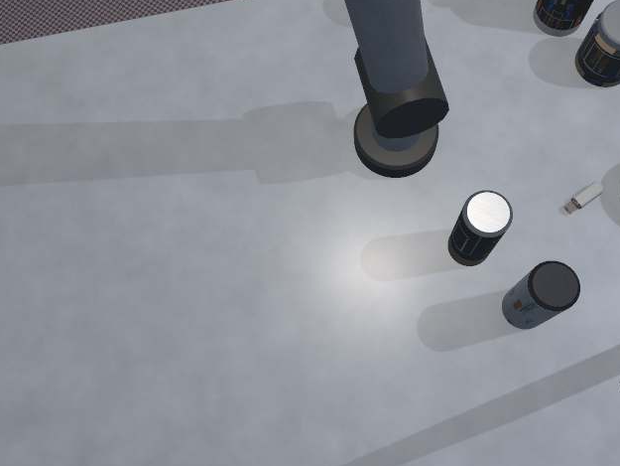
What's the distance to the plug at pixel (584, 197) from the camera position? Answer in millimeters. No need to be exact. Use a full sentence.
The camera sees the plug at pixel (584, 197) at a depth of 752 millimetres.

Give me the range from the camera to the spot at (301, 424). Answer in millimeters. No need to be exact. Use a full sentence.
From where the picture was taken, the spot at (301, 424) is about 716 millimetres away.

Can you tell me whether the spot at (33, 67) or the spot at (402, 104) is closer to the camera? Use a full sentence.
The spot at (33, 67) and the spot at (402, 104) differ in depth, and the closer of them is the spot at (402, 104).

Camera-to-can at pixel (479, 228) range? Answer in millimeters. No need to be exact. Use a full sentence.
Looking through the camera, the can at pixel (479, 228) is about 629 millimetres away.

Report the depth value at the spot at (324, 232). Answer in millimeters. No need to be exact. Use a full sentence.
Relative to the camera, the spot at (324, 232) sits at a depth of 784 millimetres.

